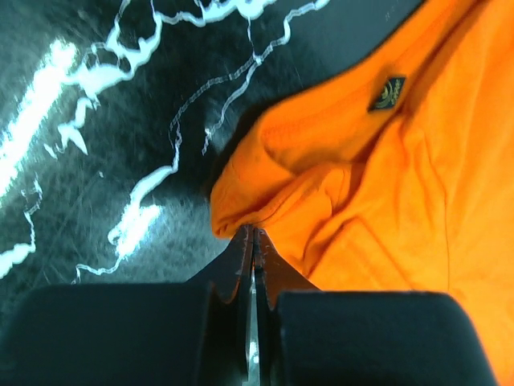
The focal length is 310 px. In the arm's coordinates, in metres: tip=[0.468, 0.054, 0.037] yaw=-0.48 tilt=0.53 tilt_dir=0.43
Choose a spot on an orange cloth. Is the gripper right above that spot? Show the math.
Orange cloth: at (382, 200)
Spot straight below the gripper: (239, 212)
Gap right in the picture ≈ 0.080 m
Gap up in the picture ≈ 0.003 m
Picture right, in the arm's axes = (cos(yaw), sin(yaw)) = (cos(-0.48), sin(-0.48)) = (0.887, -0.462)
Picture up, in the arm's axes = (-sin(yaw), cos(yaw)) = (0.462, 0.887)
Move = gap right · picture right + gap up · picture up = 0.080 · (0.887, -0.462) + 0.003 · (0.462, 0.887) = (0.072, -0.034) m
New position = tip + move = (0.468, 0.054) + (0.072, -0.034) = (0.540, 0.020) m
Distance to move = √(0.072² + (-0.034)²) = 0.080 m
Lined up (within 0.02 m)? 0.080 ≥ 0.02, so no
